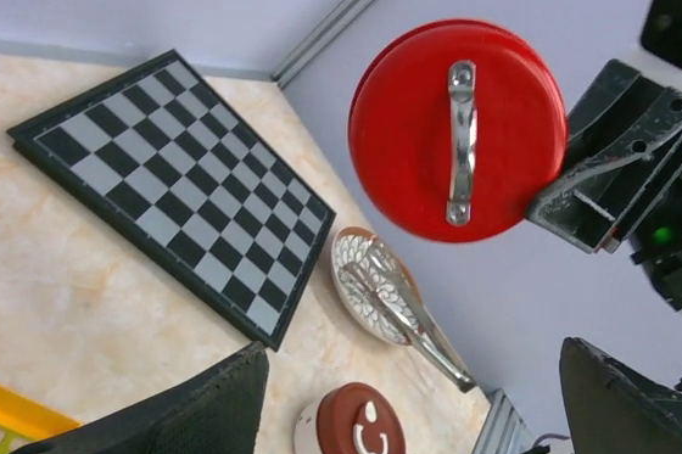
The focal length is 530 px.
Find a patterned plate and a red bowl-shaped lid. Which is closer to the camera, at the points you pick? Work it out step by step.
Patterned plate: pixel (361, 270), depth ≈ 73.9 cm
Red bowl-shaped lid: pixel (458, 130), depth ≈ 23.8 cm
Comparison: 23.8 < 73.9
Closer to the camera: red bowl-shaped lid
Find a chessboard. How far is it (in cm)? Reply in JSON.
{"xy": [172, 185], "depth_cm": 57.3}
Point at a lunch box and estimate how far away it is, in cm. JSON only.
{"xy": [352, 438], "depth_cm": 53.7}
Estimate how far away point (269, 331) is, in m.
0.58
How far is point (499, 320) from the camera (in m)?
1.00
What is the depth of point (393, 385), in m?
0.76
